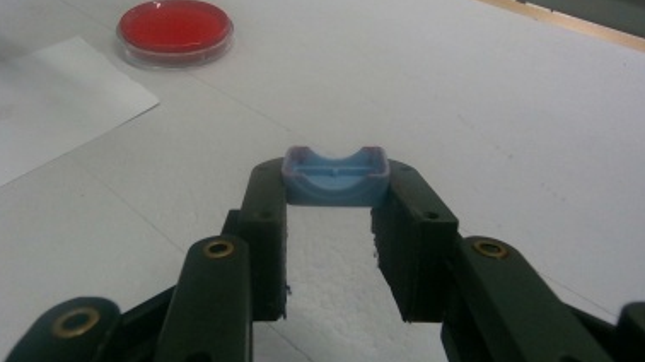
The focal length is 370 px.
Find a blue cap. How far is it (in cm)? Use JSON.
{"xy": [333, 176], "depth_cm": 8.1}
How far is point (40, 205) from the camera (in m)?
0.165
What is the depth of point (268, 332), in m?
0.136
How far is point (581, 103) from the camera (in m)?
0.263
